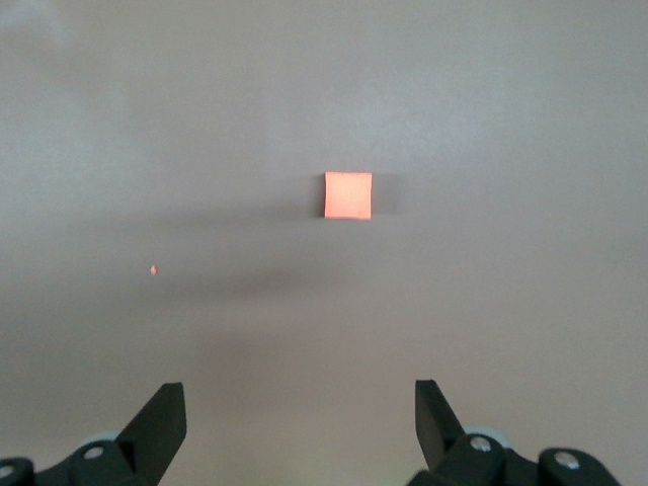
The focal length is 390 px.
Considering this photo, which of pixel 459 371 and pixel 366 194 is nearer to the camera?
pixel 366 194

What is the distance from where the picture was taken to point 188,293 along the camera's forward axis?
61.3 cm

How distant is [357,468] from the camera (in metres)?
0.669

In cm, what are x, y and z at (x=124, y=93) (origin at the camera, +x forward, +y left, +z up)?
(55.5, 28.9, 21.6)

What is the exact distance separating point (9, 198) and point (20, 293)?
0.151 metres

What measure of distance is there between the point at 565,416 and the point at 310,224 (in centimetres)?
52.2

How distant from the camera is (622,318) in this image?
1.962ft

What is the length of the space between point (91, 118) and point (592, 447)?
94.4 centimetres

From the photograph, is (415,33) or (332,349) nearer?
(415,33)

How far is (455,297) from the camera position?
0.600 m

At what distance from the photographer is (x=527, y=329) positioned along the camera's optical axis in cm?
60.7

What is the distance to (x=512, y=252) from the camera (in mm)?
583

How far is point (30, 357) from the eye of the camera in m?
0.645

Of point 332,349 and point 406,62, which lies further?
point 332,349

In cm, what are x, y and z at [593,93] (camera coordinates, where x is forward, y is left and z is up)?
(53.4, -36.8, 20.8)

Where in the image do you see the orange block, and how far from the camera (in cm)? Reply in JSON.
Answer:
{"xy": [348, 195], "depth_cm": 53.0}

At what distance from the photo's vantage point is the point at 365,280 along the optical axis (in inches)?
23.63

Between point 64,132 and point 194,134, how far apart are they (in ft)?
0.638
